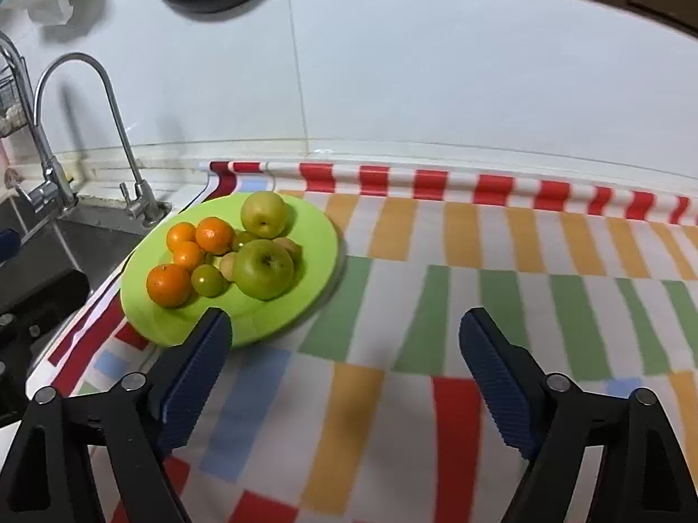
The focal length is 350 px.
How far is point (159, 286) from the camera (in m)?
0.260
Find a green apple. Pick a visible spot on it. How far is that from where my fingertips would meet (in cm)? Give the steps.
Where the fingertips would meet: pixel (348, 310), depth ≈ 12.9 cm
Green apple: pixel (261, 268), depth ≈ 26.0 cm
Ahead = object depth − fingertip depth = 26.0 − 12.9 = 13.1 cm
Right of the fingertips ≈ -6.6 cm
Down from the fingertips ≈ 0.5 cm
Straight-line distance = √(ahead² + right² + down²) = √(13.1² + (-6.6)² + 0.5²) = 14.7 cm
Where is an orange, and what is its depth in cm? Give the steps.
Position in the image: (215, 233)
Opposite edges: (208, 252), (220, 218)
Size in pixels = √((220 − 208)² + (252 − 218)²) = 36 px
Actual size ≈ 3.5 cm
Distance = focal length × actual size ÷ size in pixels = 350 × 3.5 ÷ 36 = 34.0 cm
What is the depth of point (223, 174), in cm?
45.7
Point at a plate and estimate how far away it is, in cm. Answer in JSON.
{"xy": [255, 318], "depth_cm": 25.3}
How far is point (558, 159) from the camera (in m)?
0.346
